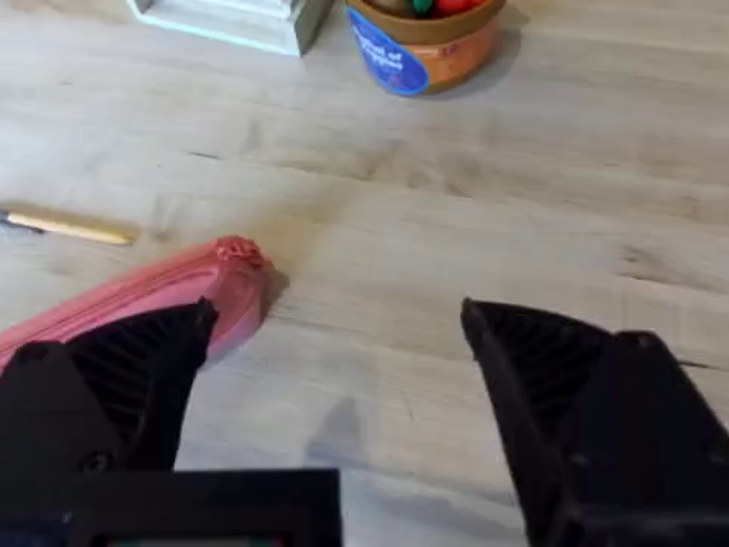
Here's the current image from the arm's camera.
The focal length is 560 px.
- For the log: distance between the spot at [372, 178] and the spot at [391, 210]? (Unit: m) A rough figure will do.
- 0.03 meters
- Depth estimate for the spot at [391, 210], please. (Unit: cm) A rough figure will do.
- 46 centimeters
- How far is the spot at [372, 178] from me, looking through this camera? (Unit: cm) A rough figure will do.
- 47 centimeters
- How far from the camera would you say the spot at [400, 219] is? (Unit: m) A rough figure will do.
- 0.46 meters
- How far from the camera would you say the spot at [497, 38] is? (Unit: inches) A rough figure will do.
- 21 inches
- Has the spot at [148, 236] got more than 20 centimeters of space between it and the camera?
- yep
